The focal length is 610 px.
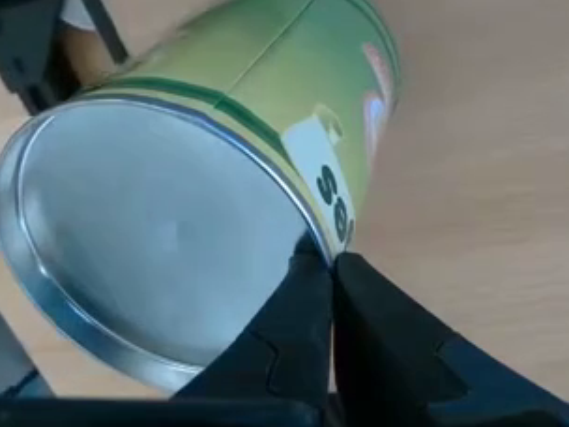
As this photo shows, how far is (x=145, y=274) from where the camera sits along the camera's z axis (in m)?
0.127

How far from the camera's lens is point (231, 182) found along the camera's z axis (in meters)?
0.110

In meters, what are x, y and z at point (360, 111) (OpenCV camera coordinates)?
(0.017, -0.023, 0.136)

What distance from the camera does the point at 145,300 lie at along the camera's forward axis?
130 millimetres

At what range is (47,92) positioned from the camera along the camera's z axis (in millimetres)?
268

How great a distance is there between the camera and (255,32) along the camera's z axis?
4.98 inches

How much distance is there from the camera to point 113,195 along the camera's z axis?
11.8 cm

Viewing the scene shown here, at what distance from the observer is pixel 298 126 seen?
109mm

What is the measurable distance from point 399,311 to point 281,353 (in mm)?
20

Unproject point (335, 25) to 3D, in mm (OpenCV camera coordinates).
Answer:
(13, -46, 147)

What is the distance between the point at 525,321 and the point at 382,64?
126mm

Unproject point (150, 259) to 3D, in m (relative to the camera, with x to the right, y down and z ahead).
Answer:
(-0.027, 0.009, 0.125)

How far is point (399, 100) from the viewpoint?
20.3cm

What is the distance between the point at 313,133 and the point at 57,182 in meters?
0.052

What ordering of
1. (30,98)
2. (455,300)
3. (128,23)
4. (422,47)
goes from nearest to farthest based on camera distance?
(422,47), (128,23), (455,300), (30,98)

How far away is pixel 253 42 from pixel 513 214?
13.1 cm

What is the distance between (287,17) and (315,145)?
4.4 cm

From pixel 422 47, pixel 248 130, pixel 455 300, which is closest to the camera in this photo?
pixel 248 130

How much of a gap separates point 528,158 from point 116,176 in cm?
14.4

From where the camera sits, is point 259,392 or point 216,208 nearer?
point 259,392

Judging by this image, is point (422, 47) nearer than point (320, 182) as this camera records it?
No

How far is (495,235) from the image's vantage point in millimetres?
219

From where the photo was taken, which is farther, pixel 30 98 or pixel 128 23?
pixel 30 98
